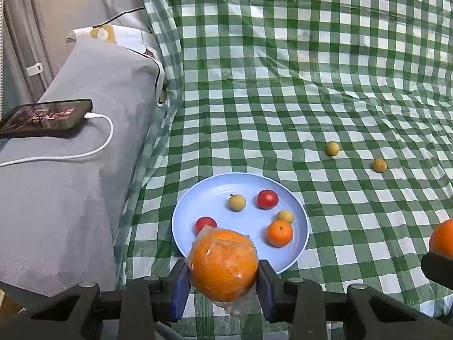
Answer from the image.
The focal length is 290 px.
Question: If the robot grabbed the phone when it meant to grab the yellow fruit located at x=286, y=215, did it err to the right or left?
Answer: Left

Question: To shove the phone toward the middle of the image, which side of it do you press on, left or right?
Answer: Left

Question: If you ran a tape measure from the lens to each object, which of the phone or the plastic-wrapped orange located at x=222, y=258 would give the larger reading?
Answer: The phone

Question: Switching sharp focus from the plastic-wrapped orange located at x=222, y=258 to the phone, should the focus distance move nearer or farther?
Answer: Farther

